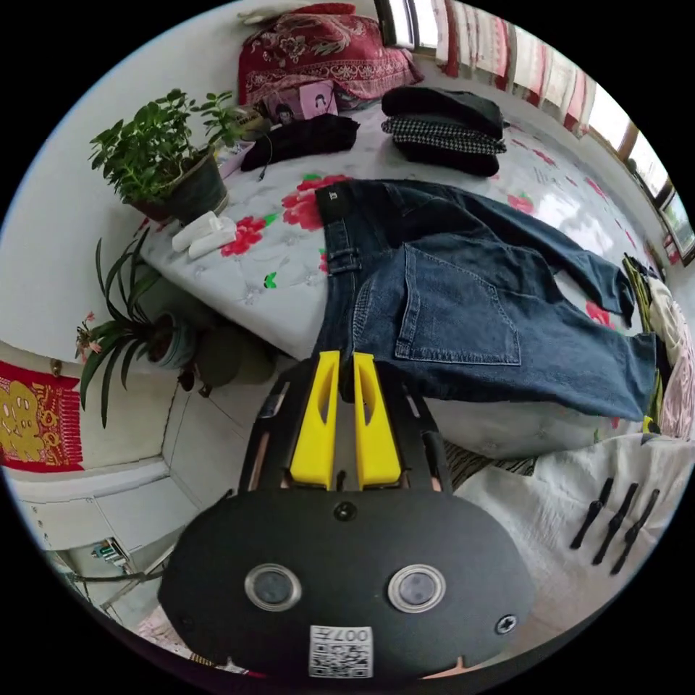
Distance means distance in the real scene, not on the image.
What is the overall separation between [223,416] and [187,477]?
79.7cm

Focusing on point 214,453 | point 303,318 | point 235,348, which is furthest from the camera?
point 214,453

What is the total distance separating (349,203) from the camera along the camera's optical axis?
384mm

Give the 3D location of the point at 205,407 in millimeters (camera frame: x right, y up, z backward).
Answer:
(-1161, -438, -1334)

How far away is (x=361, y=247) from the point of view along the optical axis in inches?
14.09

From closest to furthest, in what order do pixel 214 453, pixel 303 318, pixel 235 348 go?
pixel 303 318, pixel 235 348, pixel 214 453

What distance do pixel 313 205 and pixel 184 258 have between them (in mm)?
406

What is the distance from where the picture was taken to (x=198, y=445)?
1.278 m

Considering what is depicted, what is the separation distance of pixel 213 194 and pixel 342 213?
414 mm

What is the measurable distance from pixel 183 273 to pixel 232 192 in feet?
1.116

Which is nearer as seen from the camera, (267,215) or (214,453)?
(267,215)

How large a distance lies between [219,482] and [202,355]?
1.065 meters

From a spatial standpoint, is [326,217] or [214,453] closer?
[326,217]

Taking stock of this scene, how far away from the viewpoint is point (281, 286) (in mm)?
367

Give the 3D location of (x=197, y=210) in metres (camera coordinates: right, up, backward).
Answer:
(-0.445, 0.410, -0.395)

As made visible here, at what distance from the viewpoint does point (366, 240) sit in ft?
1.179

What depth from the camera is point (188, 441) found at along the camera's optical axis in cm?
129.1

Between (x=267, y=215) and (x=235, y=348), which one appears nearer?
(x=267, y=215)

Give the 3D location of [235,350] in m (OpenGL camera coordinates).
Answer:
(-0.581, 0.007, -0.925)

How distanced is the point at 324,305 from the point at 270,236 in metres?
0.243

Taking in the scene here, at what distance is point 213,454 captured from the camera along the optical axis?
1.252 metres

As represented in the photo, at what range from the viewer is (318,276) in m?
0.363

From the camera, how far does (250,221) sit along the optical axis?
1.423 ft
